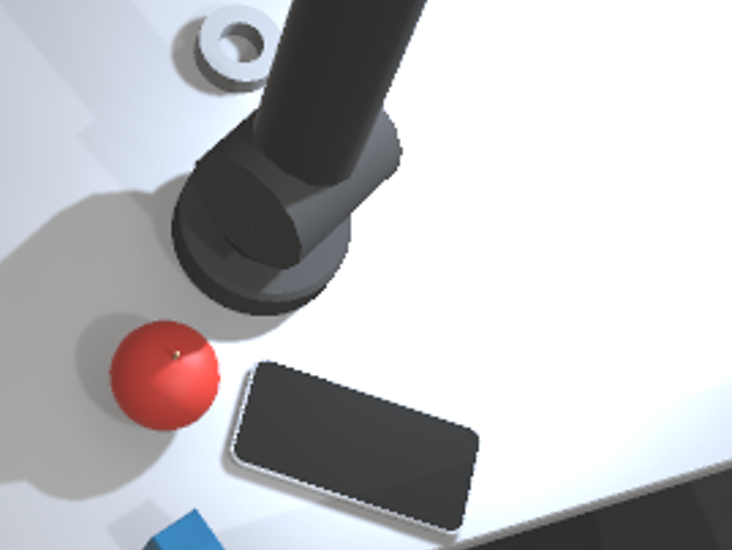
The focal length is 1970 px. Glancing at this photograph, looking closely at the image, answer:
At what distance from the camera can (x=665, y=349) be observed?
139.7 centimetres

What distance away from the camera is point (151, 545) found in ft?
3.935

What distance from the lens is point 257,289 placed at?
1287 mm

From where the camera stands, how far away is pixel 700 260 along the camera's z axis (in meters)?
1.432

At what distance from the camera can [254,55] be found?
1394 mm

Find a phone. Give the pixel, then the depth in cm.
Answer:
(355, 447), 129.4 cm

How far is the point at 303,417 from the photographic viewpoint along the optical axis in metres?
1.292
